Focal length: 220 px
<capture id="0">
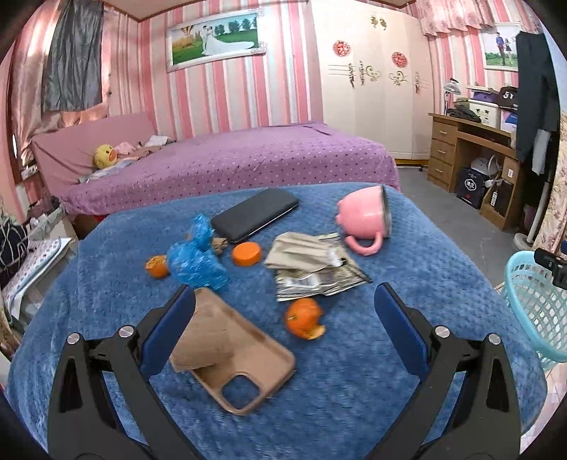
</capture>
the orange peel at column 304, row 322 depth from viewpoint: 0.181 m
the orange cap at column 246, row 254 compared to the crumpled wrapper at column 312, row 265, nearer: The crumpled wrapper
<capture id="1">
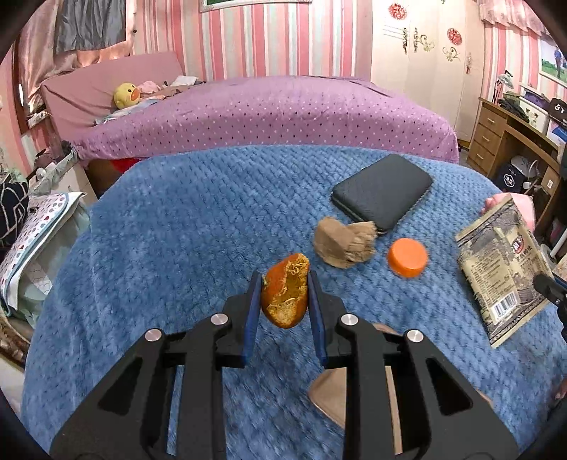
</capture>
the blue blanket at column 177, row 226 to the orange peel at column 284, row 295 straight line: 0.163 m
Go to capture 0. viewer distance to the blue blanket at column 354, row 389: 0.132 m
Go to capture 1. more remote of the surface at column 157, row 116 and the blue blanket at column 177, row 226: The surface at column 157, row 116
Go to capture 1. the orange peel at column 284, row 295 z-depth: 0.102 m
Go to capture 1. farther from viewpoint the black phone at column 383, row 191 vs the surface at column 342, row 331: The black phone at column 383, row 191
